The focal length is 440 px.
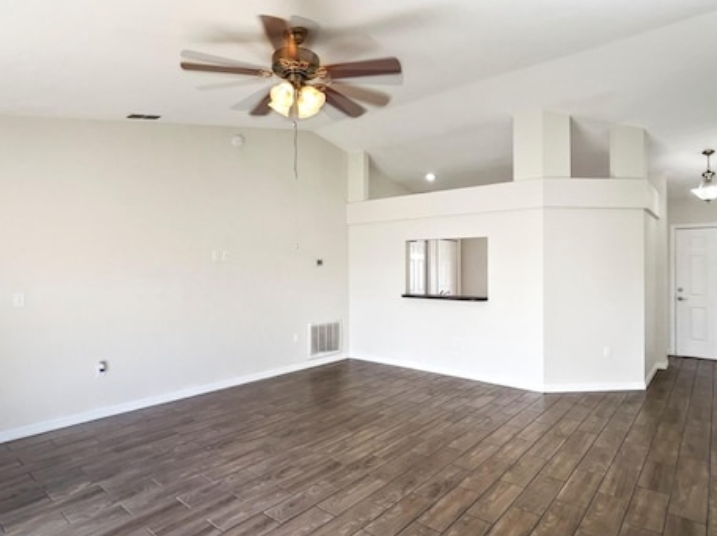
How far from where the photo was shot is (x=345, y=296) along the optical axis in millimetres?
6685

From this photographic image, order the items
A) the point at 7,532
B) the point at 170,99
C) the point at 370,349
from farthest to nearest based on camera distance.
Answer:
the point at 370,349, the point at 170,99, the point at 7,532

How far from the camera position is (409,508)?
267 cm

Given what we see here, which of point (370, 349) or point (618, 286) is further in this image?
point (370, 349)

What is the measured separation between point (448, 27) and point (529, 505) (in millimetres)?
3142

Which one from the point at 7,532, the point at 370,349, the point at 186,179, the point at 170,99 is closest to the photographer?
the point at 7,532

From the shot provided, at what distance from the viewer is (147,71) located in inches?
125

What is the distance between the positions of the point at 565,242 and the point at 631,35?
7.18ft

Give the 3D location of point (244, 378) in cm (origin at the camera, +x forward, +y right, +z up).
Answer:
(534, -139, -132)

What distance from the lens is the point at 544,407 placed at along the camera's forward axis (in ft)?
14.5

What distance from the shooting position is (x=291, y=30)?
7.75 feet

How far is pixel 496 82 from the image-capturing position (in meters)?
4.35

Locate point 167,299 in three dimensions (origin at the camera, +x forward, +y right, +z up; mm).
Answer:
(4658, -2037, -328)

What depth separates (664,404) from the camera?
458cm

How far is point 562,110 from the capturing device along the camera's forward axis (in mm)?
4789

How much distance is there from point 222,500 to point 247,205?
3464 mm

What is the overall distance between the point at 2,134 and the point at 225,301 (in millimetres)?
2594

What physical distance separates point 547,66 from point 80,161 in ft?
14.4

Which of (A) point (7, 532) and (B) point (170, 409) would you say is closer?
(A) point (7, 532)

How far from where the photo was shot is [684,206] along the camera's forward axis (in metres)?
7.10

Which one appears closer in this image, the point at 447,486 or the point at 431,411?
the point at 447,486

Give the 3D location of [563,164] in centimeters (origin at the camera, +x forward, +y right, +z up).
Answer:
(487, 227, 116)

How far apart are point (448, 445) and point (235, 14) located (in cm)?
341
